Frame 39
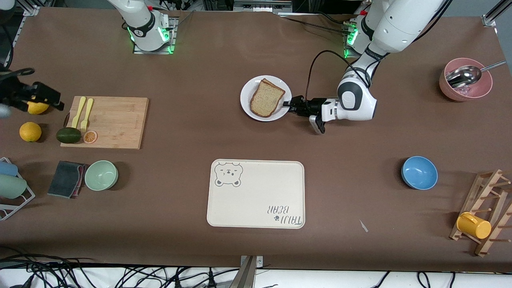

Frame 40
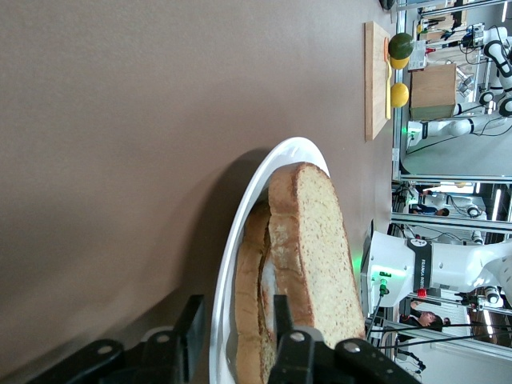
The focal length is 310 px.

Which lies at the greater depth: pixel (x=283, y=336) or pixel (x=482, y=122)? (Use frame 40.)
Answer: Pixel (x=482, y=122).
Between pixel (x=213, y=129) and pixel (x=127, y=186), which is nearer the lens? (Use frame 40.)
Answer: Pixel (x=127, y=186).
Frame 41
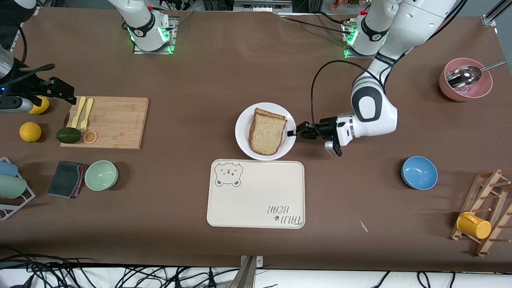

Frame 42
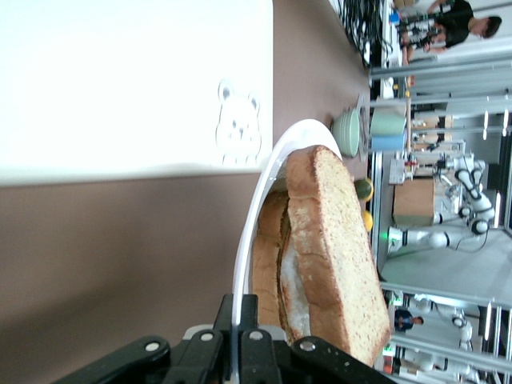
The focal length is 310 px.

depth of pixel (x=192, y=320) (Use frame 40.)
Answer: ~13.6 cm.
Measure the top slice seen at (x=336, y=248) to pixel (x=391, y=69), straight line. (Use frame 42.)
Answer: ~132.1 cm.
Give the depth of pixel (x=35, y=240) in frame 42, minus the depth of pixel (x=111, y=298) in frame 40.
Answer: 6.6 cm.
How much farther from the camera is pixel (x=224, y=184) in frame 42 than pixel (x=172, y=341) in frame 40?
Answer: 27.0 cm.
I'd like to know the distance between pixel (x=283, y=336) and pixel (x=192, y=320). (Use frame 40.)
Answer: ~4.2 cm.
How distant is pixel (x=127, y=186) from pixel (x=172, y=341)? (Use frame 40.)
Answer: ~6.7 cm.
